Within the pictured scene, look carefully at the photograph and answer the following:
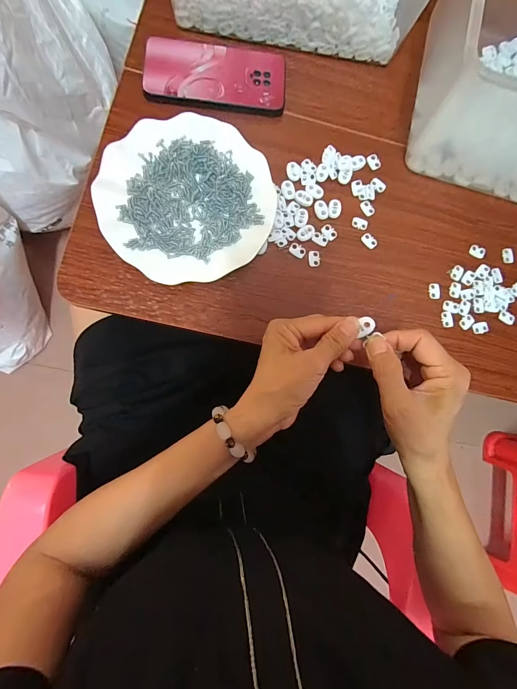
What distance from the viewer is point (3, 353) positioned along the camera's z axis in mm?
716

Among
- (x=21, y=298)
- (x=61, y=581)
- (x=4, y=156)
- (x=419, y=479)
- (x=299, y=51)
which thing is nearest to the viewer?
(x=61, y=581)

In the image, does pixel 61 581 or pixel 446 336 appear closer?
pixel 61 581

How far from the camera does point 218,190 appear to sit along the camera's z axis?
0.364 metres

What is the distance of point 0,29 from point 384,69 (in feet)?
1.724

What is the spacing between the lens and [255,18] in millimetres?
377

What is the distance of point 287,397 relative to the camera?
25.7 cm

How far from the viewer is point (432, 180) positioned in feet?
1.330

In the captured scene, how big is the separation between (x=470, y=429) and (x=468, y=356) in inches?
37.71

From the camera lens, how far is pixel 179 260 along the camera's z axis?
34.5cm

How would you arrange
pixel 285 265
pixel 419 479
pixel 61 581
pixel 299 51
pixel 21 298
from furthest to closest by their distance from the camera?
pixel 21 298, pixel 299 51, pixel 285 265, pixel 419 479, pixel 61 581

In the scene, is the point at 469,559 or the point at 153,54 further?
the point at 153,54

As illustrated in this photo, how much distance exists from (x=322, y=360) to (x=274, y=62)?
37.6 centimetres

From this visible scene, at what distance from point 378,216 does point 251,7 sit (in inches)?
10.82

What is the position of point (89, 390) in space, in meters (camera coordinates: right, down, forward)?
(-0.222, 0.060, 0.428)

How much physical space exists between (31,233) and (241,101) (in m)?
0.595

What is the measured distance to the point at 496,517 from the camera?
2.887ft

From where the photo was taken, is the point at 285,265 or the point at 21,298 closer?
the point at 285,265

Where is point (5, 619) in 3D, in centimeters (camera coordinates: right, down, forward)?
(-16.7, 18.2, 21.6)

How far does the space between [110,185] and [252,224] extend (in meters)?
0.153

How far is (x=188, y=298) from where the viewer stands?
0.358 metres

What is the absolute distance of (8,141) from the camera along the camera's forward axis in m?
0.569

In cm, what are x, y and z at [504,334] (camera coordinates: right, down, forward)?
(29.3, -1.2, 38.9)
